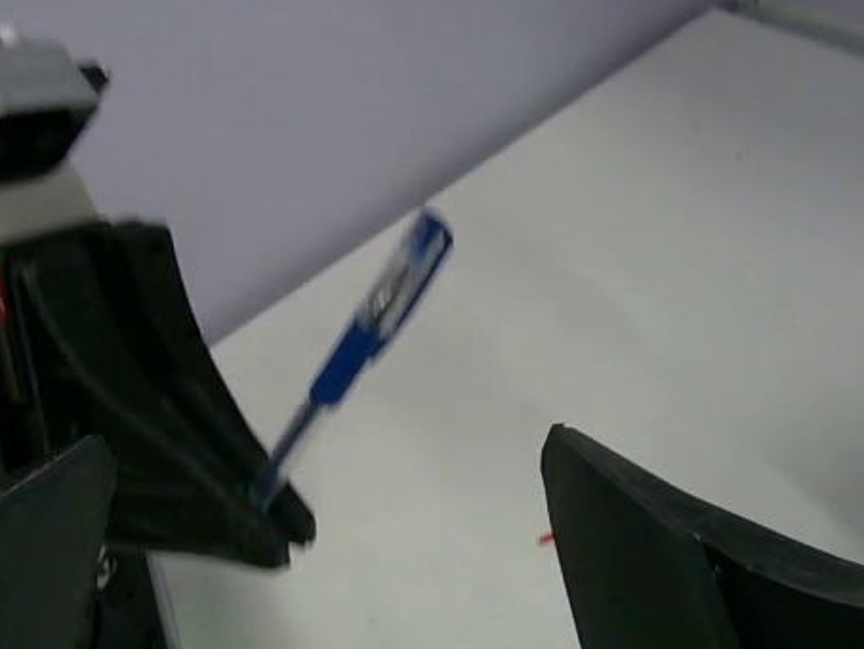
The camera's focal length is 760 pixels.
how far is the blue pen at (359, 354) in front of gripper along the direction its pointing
About 1.7 inches.
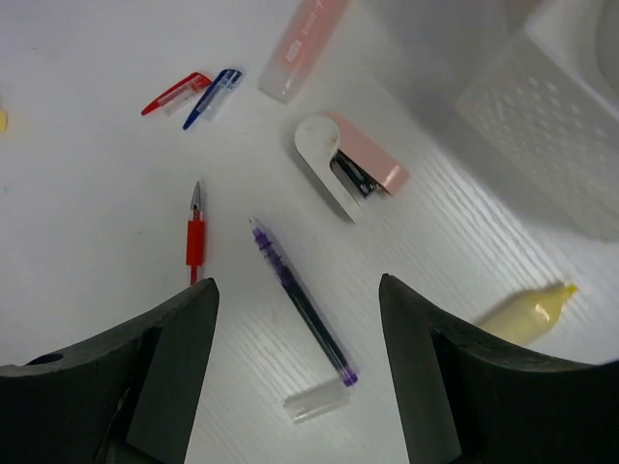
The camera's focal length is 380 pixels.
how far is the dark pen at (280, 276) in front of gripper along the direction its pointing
About 2.1 inches.
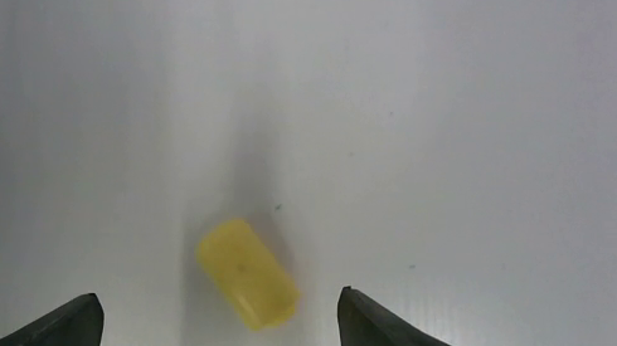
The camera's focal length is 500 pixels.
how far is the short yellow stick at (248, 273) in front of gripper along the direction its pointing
About 1.1 inches.
